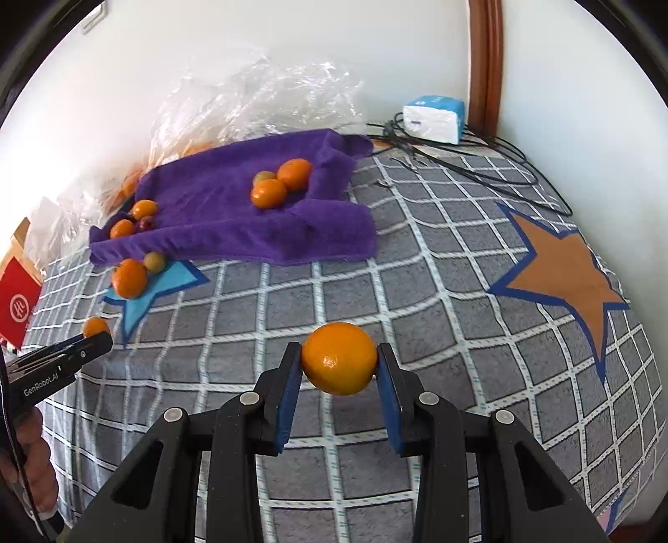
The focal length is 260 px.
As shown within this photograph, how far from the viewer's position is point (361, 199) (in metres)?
0.24

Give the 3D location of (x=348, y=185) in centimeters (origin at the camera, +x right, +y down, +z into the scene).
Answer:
(1.0, -10.6, 26.2)

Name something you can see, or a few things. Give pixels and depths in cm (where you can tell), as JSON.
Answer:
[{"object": "red box", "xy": [17, 301]}, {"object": "blue-and-white tissue pack", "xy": [434, 119], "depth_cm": 31.4}]

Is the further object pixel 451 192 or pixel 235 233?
pixel 451 192

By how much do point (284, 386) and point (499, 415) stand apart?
0.07m

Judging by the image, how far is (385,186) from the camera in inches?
9.91

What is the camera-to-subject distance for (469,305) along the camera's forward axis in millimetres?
155

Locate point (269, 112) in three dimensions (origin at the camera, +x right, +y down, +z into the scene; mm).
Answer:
(-119, -296, 359)

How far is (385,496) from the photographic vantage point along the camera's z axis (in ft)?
0.32

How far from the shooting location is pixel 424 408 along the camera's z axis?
7.0 centimetres

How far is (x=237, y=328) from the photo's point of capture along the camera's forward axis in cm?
17.3

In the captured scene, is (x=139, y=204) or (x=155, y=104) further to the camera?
(x=155, y=104)

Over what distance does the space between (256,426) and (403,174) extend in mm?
283

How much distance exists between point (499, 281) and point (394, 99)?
0.45 m

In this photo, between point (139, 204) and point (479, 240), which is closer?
point (479, 240)

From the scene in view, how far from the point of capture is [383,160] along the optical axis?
29.5 centimetres

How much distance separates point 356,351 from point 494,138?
0.55m

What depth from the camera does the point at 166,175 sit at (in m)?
0.34
